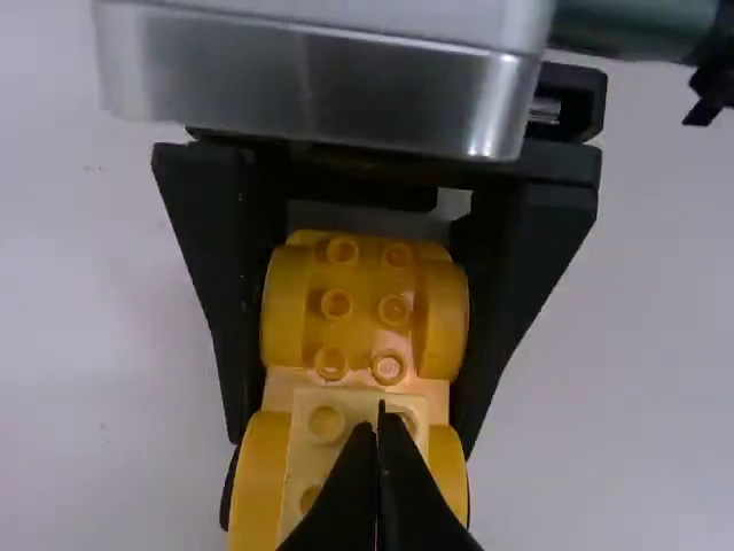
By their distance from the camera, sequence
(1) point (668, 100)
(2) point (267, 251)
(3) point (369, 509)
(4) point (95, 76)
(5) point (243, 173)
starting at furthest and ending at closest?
(1) point (668, 100), (4) point (95, 76), (2) point (267, 251), (5) point (243, 173), (3) point (369, 509)

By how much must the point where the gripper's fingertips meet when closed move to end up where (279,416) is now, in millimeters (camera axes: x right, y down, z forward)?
(-24, -1, 15)

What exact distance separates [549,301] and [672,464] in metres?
0.066

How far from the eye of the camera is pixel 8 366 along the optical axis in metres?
0.137

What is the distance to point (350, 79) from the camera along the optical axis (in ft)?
0.180

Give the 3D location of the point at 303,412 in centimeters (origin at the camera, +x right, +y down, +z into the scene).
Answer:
(-1.7, 3.1, 10.3)

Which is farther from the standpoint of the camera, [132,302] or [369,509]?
[132,302]

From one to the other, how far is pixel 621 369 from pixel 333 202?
118 millimetres

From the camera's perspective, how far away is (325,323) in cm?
11.2

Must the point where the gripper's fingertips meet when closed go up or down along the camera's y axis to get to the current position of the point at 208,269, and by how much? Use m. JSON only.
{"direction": "up", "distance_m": 0.037}

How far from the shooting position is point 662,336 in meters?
0.163

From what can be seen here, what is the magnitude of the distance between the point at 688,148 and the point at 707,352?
0.092 m

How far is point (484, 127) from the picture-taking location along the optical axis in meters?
0.057

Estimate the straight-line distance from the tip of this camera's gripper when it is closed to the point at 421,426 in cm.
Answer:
1.5

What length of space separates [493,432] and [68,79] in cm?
20.6

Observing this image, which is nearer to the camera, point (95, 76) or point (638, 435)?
point (638, 435)

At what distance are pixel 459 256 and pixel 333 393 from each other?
0.061 meters

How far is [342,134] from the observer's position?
57 millimetres

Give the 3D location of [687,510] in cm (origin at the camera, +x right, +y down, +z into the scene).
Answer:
(10.0, 7.4, 14.3)

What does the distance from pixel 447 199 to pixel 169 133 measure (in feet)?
0.358

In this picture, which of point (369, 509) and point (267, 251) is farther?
point (267, 251)

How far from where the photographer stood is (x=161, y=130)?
0.557 feet

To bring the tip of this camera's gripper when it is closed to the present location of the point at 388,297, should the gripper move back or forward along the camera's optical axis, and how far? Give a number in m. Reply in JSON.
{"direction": "forward", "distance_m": 0.019}

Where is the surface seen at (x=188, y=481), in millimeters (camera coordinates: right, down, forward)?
(-56, 59, 131)

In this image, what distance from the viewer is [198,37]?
0.053m

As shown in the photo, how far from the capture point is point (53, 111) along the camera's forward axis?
0.551 ft

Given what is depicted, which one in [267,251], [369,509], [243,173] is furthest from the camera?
[267,251]
